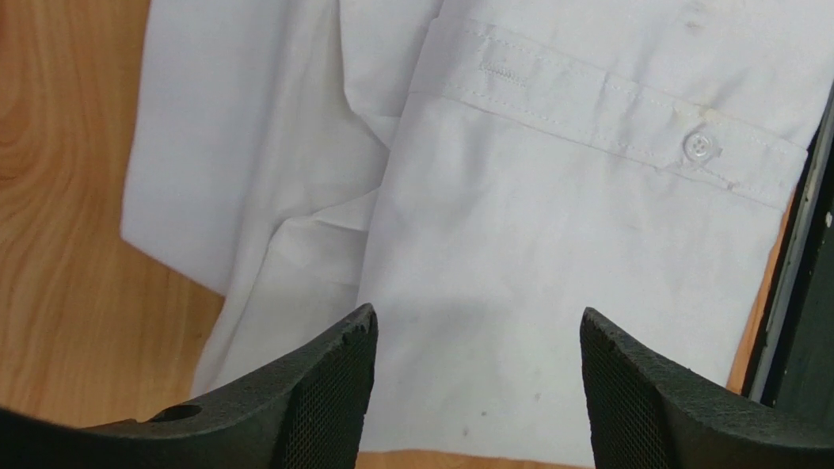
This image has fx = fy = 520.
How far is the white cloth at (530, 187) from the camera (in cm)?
20.7
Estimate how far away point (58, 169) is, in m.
0.189
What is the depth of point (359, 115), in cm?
19.7
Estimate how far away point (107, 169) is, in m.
0.193
